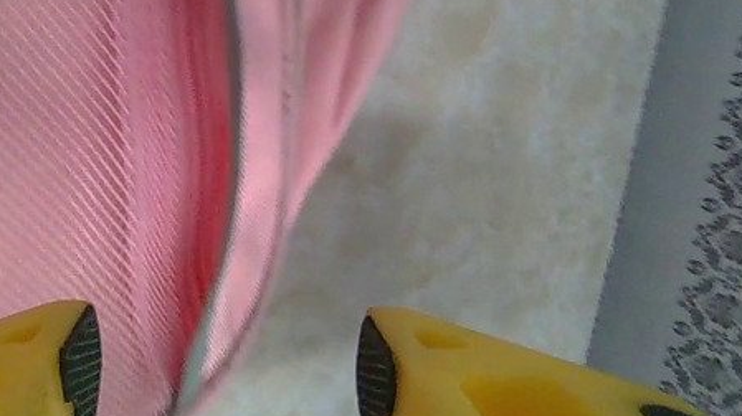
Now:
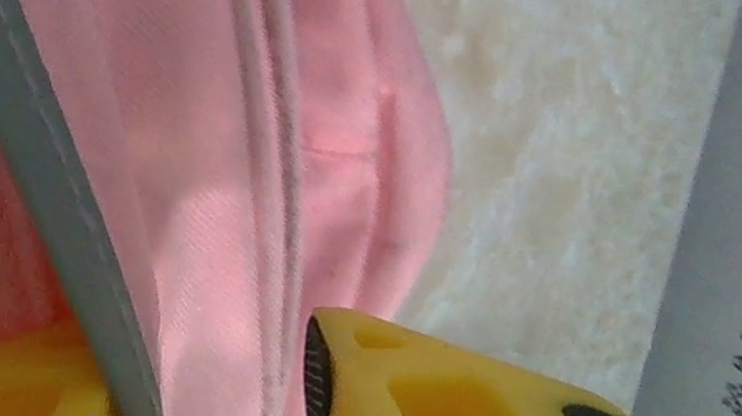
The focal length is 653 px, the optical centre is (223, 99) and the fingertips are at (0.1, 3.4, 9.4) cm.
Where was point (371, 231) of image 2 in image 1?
out of view
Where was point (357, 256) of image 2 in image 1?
[349, 12]
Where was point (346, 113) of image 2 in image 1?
out of view
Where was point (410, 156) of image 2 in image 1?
out of view
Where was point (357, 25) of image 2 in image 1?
out of view
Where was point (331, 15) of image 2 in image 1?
out of view
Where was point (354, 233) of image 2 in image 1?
out of view
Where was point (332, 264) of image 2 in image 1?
[329, 19]
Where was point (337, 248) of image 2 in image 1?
[333, 6]
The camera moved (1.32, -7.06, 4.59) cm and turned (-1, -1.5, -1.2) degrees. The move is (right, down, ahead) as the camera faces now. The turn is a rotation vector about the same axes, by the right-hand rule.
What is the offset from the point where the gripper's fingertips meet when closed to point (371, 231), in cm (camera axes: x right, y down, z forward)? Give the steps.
In image 1: out of view, so can't triangulate
Depth ≈ 15.6 cm
Right of the camera = (x - centre x) · depth / focal length = (371 - 223) · 15.6 / 653 = 3.5 cm
Down from the camera = (y - centre y) · depth / focal length = (231 - 99) · 15.6 / 653 = 3.2 cm
From the fingertips = (right, down, depth) - fingertips = (3.5, 3.2, 15.6) - (0.1, 3.4, 9.4) = (3.4, -0.2, 6.2) cm
Would closing now pinch that exact spot? no
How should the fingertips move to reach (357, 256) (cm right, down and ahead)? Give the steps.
In image 1: (349, 12)
Lens distortion: small
Corrected for the turn = (349, 12) rotated by (1, 1.5, 1.2) degrees = (369, 3)
Shift in y = 3 - 256 = -253 px
Pixels from centre = 3 - 99 = -96 px
Depth = (focal length · move down - pixels from centre · move ahead) / shift = (653 · (-7.06) - (-96) · 4.59) / (-253) = (-4610.18 - (-440.64)) / (-253) = -4169.54 / (-253) = 16.5 cm
Right of the camera = (x - centre x) · depth / focal length = (357 - 223) · 16.5 / 653 = 3.4 cm
Down from the camera = (y - centre y) · depth / focal length = (256 - 99) · 16.5 / 653 = 4.0 cm
From the fingertips = (right, down, depth) - fingertips = (3.4, 4.0, 16.5) - (0.1, 3.4, 9.4) = (3.3, 0.6, 7.1) cm
Would closing now pinch that exact spot? no
